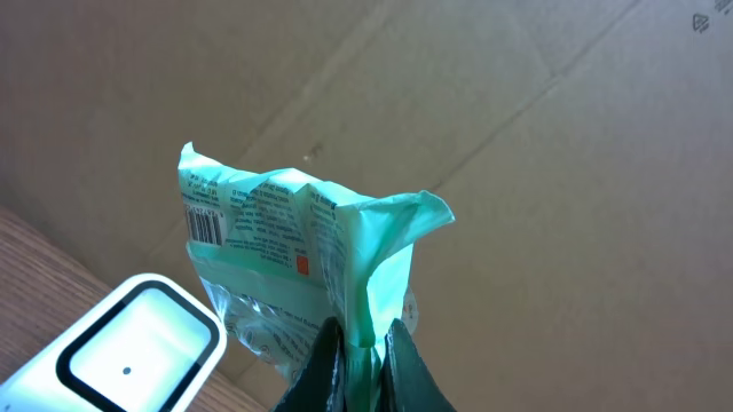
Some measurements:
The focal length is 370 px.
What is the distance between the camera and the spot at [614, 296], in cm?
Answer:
Close to 35.0 centimetres.
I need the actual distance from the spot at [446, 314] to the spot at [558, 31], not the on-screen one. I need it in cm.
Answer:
My estimate is 26.8 centimetres.
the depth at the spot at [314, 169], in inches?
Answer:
13.3 inches from the camera.
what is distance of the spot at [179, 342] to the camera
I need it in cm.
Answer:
26.2 centimetres from the camera.
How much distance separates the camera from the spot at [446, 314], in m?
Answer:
0.367 metres or so.
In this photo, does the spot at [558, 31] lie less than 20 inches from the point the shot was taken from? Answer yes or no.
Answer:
yes
